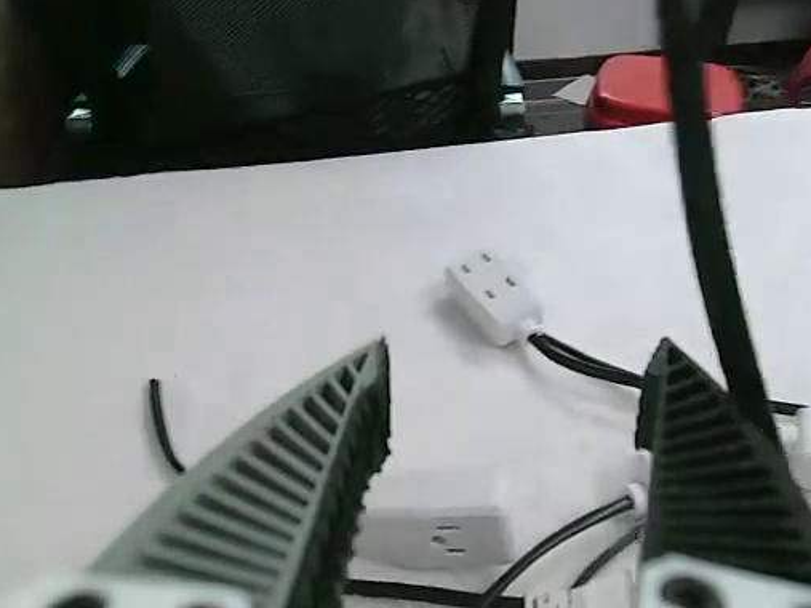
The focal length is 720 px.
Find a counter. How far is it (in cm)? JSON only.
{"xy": [240, 256], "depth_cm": 40.2}
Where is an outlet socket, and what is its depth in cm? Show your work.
Location: (493, 296)
Opposite edges: (472, 253), (516, 341)
Size in pixels = sqrt((516 - 472)**2 + (341 - 253)**2) = 98 px
Physical size ~ 5.0 cm
Depth = focal length * physical size / size in pixels = 720 * 5.0 / 98 = 36.7 cm
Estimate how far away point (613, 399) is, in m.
0.314
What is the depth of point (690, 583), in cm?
7.4
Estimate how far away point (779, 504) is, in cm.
8.7
